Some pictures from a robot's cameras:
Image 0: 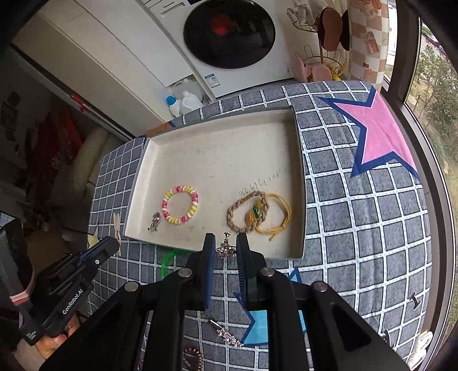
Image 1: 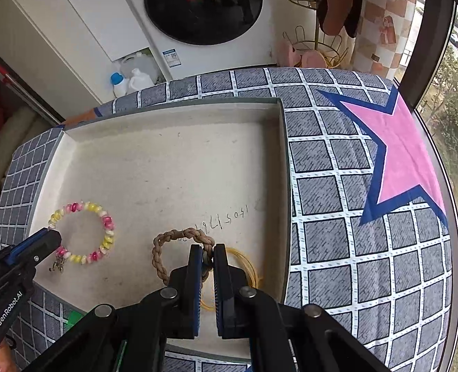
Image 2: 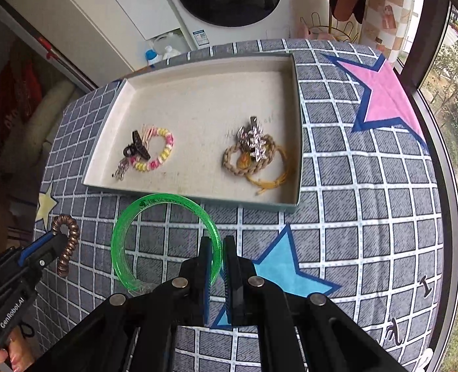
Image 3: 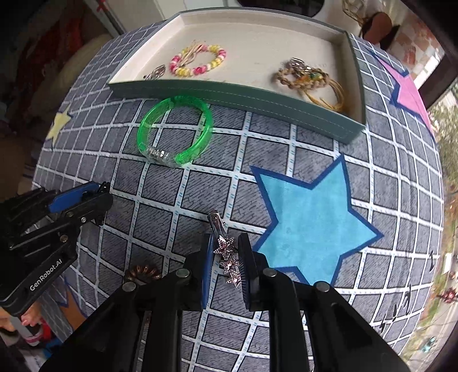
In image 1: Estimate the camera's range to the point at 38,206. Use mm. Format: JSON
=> {"value_mm": 191}
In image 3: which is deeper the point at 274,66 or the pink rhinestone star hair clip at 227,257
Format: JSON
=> {"value": "point at 274,66"}
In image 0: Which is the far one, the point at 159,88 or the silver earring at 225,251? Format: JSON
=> {"value": "point at 159,88"}
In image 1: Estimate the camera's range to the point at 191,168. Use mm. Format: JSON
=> {"value_mm": 200}
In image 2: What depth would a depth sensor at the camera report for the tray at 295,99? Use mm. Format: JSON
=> {"value_mm": 216}
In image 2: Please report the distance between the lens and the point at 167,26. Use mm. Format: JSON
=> {"value_mm": 845}
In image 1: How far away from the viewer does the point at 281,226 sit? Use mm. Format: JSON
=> {"value_mm": 157}
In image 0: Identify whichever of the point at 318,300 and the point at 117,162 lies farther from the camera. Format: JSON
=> {"value": "point at 117,162"}
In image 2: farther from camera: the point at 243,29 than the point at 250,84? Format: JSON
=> {"value": true}
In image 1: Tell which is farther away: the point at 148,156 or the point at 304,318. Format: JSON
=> {"value": "point at 148,156"}
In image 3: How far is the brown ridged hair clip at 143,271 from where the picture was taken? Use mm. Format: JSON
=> {"value_mm": 128}
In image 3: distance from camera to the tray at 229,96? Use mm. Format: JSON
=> {"value_mm": 139}
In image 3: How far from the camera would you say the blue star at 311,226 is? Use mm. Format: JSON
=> {"value_mm": 127}
